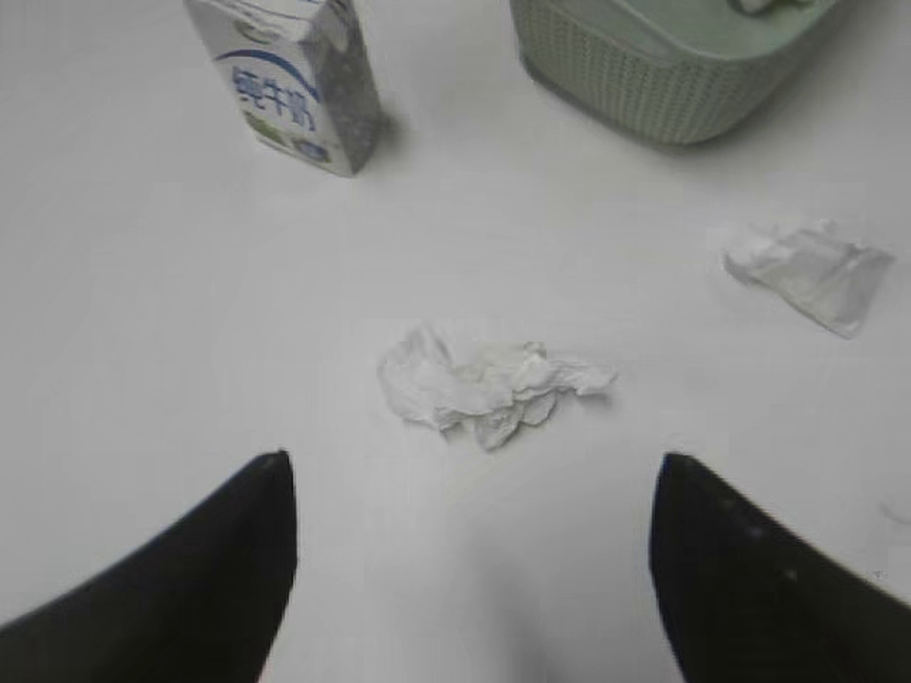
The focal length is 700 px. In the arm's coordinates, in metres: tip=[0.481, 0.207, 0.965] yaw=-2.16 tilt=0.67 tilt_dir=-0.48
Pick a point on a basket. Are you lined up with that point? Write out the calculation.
Basket: at (641, 86)
Going straight down, the gripper lands at: (497, 523)
Error right in the image ~ 0.066 m
Error up in the image ~ 0.186 m
Image right, in the arm's axes = (cos(yaw), sin(yaw)) = (cos(-2.16), sin(-2.16)) = (-0.556, -0.831)
Image up, in the arm's axes = (-sin(yaw), cos(yaw)) = (0.831, -0.556)
Move = error right * image right + error up * image up = 0.066 * (-0.556, -0.831) + 0.186 * (0.831, -0.556) = (0.118, -0.158) m
Goal = tip + move = (0.481, 0.207) + (0.118, -0.158) = (0.599, 0.049) m
Length of the move = sqrt(0.118**2 + (-0.158)**2) = 0.197 m
Lined up (within 0.02 m)? 0.197 >= 0.02, so no
